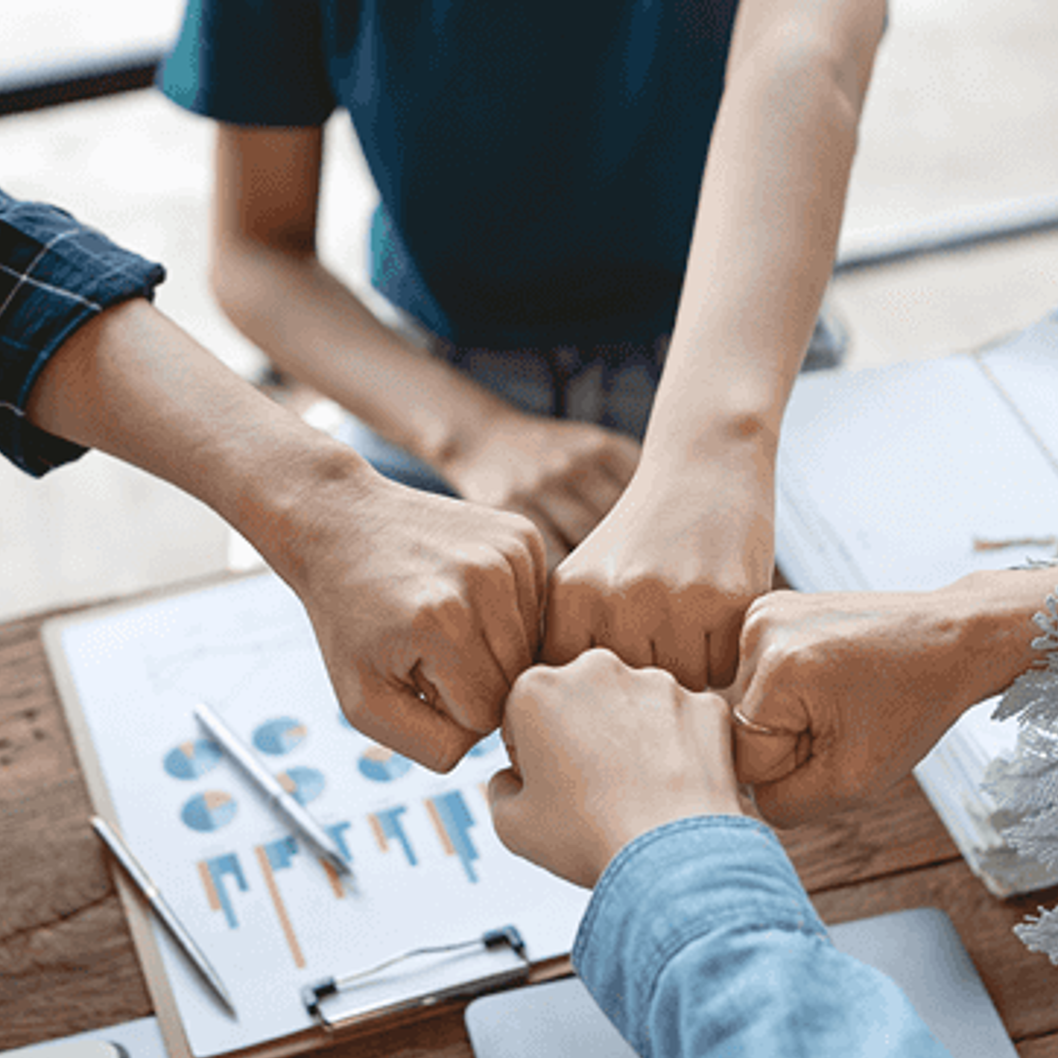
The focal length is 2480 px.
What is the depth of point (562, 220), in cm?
146.7
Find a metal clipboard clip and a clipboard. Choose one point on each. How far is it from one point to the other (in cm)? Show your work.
Metal clipboard clip: at (422, 992), depth ≈ 108.8 cm
Clipboard: at (276, 875), depth ≈ 114.5 cm
Gap across the image ≈ 8.6 cm
Depth gap = 114.5 - 108.8 = 5.7 cm
Distance = √(gap across the image² + depth gap²) = √(8.6² + 5.7²) = 10.3 cm
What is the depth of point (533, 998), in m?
1.085
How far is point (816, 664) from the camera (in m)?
1.048
